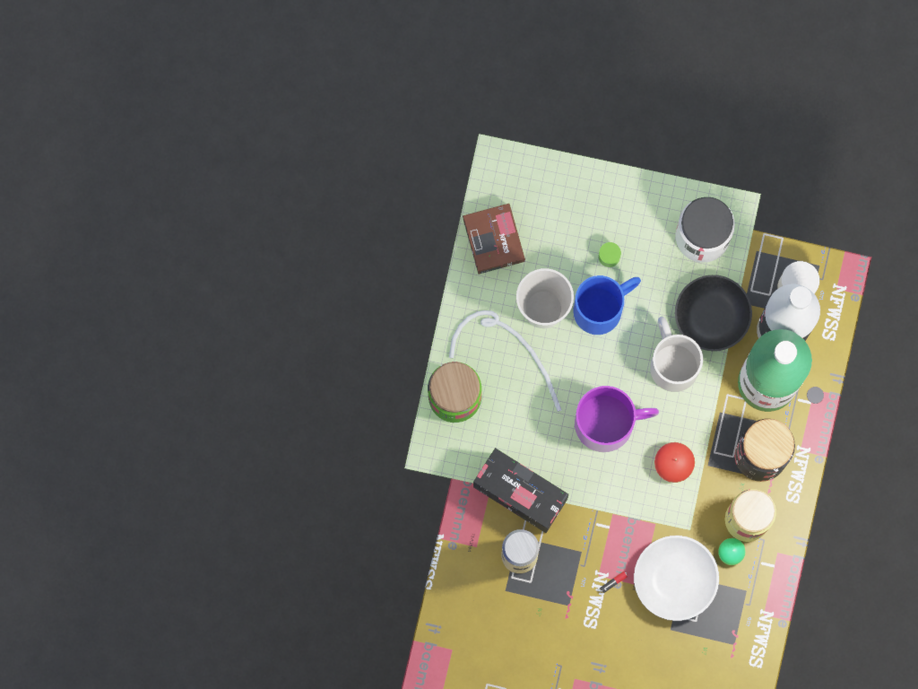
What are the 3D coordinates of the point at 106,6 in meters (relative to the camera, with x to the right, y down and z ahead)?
(-0.603, -0.577, 5.919)

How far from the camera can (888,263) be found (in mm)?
5846

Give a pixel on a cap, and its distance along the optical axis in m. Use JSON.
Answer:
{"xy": [610, 254], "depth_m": 5.143}

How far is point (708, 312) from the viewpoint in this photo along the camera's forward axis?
5.156m

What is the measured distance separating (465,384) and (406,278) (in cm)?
83.8

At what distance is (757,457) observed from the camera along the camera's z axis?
16.344ft

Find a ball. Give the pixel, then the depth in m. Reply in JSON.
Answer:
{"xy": [731, 551], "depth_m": 5.068}

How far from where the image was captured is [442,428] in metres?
5.137

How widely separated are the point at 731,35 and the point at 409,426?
2.841 feet

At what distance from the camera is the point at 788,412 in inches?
202.27

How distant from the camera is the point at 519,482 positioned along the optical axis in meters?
5.048

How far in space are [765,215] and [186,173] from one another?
984 millimetres

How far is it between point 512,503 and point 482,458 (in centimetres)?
11.4

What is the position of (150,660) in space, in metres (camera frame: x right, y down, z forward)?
(-0.513, 0.525, 5.754)

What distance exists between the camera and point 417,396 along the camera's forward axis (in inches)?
229.02

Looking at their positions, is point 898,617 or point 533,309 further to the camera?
point 898,617

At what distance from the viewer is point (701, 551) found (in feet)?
16.685

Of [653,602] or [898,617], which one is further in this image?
[898,617]
